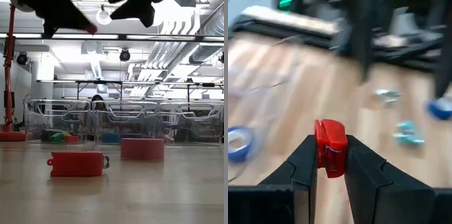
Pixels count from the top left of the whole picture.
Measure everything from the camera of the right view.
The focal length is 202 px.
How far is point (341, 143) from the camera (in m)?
0.10
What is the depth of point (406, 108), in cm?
50.0
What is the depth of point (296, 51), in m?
0.61
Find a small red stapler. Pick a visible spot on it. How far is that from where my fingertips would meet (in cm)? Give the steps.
Where the fingertips would meet: pixel (329, 148), depth ≈ 11.0 cm
Small red stapler: pixel (329, 147), depth ≈ 9.5 cm
Ahead = object depth − fingertip depth = 9.5 − 11.0 = -1.5 cm
Right of the fingertips ≈ -0.1 cm
Down from the fingertips ≈ -0.3 cm
Distance = √(ahead² + right² + down²) = √((-1.5)² + (-0.1)² + (-0.3)²) = 1.5 cm
